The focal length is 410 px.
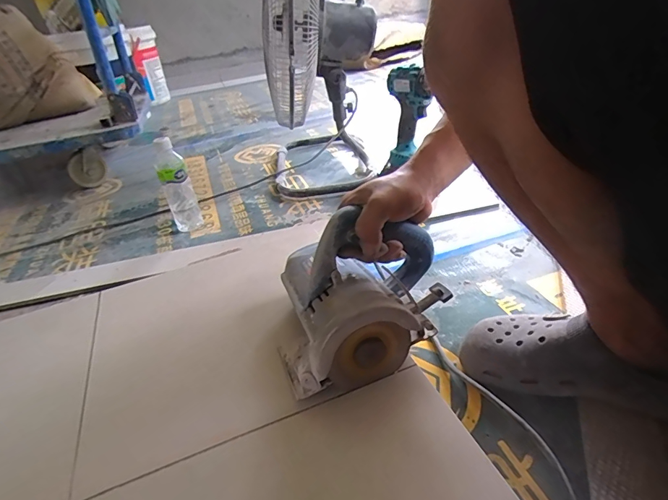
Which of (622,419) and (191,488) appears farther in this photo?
(622,419)

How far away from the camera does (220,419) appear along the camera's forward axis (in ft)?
1.42

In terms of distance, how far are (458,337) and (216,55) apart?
239.4cm

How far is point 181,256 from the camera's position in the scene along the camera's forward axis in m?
0.78

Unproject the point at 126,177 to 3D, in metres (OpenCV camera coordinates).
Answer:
(-0.622, -0.217, 1.240)

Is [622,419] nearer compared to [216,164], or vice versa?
[622,419]

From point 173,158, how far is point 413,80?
1.652ft

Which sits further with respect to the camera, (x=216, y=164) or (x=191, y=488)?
(x=216, y=164)

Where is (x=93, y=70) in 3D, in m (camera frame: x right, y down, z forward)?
(-0.957, -0.714, 1.653)

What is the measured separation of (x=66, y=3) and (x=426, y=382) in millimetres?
1880

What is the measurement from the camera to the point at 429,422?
401mm

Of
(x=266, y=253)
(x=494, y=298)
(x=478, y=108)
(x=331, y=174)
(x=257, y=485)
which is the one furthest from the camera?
(x=331, y=174)

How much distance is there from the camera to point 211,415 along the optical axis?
0.44 m

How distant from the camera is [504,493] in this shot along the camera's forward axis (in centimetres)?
33.2

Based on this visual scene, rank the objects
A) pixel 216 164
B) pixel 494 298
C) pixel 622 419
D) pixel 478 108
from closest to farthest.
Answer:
pixel 478 108, pixel 622 419, pixel 494 298, pixel 216 164

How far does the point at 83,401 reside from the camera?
1.541 ft

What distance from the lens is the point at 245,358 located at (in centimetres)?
50.5

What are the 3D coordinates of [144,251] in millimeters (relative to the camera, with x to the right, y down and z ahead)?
(-393, 4, 854)

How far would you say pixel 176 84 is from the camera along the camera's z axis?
2263 millimetres

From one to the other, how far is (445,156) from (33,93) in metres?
1.33

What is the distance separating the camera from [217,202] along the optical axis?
1.02 meters

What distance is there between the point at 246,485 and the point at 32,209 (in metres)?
1.06

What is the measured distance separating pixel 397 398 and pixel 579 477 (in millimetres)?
185
